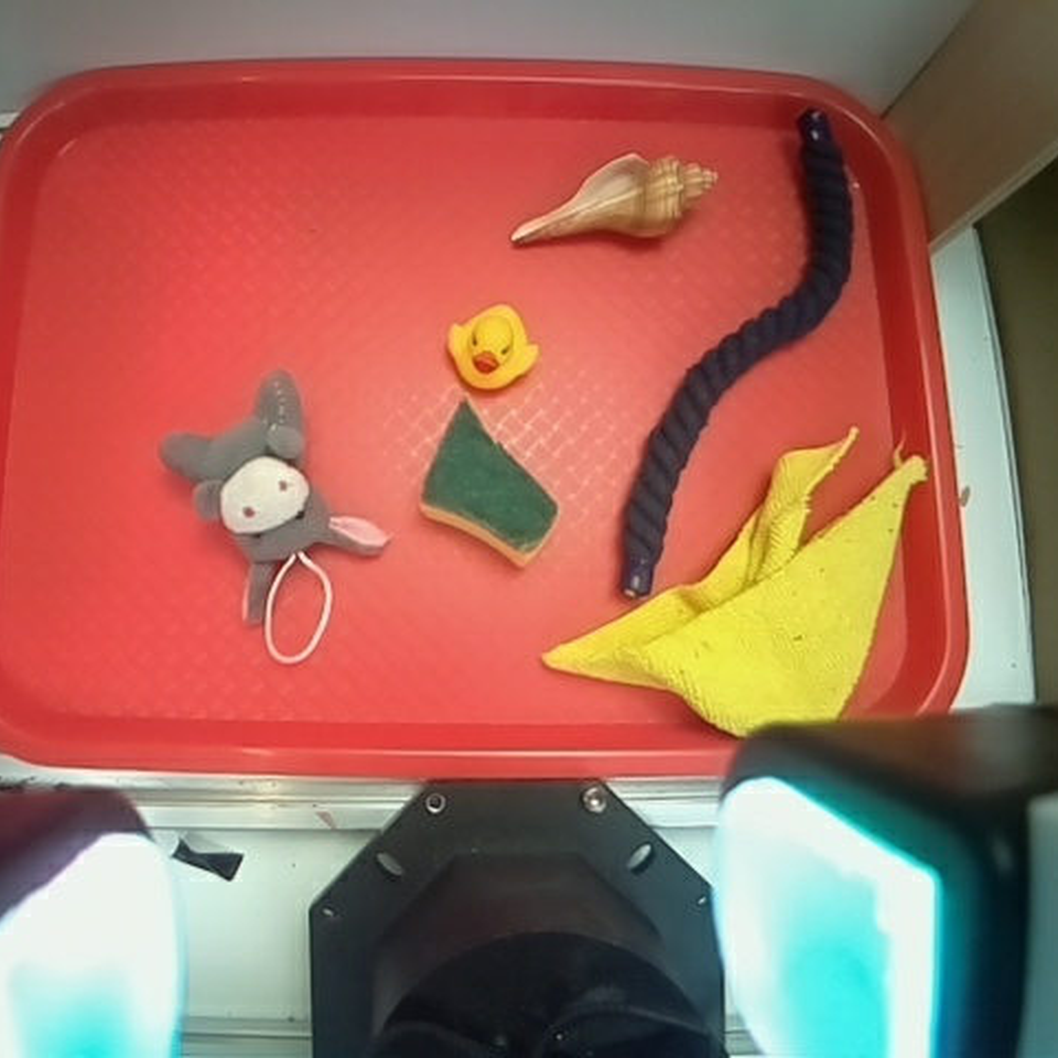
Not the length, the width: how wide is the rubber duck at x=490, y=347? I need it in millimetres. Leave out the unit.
33
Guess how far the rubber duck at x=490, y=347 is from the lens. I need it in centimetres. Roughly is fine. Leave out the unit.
29
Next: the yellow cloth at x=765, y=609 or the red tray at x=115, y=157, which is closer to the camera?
yellow cloth
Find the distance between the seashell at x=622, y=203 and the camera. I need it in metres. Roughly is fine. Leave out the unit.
0.30
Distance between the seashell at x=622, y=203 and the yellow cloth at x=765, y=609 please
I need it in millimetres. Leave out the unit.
176
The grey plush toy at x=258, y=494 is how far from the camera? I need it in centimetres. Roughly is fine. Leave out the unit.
26
